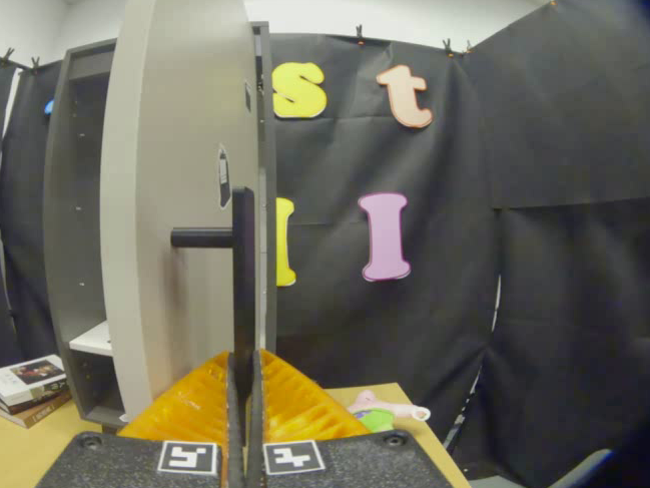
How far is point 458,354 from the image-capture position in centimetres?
102.0

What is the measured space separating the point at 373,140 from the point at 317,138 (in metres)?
0.175

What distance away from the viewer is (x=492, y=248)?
100.0 centimetres

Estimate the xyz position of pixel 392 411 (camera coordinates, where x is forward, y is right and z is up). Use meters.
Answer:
(0.651, 0.184, -0.437)

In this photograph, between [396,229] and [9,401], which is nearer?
[9,401]

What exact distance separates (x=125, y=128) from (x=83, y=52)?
1.563 feet

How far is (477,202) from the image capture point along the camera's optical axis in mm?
992

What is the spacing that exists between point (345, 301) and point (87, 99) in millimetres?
873

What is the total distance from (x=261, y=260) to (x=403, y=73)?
961mm

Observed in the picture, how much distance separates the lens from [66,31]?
33.62 inches

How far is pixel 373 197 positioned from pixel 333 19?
828mm

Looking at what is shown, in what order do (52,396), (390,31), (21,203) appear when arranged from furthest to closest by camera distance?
1. (390,31)
2. (21,203)
3. (52,396)

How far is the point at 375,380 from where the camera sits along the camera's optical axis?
3.263 feet

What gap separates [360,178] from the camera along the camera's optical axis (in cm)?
95.4

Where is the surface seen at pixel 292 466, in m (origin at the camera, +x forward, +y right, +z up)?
(0.058, -0.003, -0.058)

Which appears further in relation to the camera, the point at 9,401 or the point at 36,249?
the point at 36,249

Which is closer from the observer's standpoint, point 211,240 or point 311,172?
point 211,240

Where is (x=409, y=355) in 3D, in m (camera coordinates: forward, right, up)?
(1.000, 0.301, -0.415)

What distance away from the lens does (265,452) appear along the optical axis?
6.3 cm

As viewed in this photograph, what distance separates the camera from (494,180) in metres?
0.977

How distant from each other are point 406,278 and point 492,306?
0.375m

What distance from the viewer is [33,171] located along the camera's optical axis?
67.7 centimetres

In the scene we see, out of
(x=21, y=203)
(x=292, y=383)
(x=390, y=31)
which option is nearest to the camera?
(x=292, y=383)
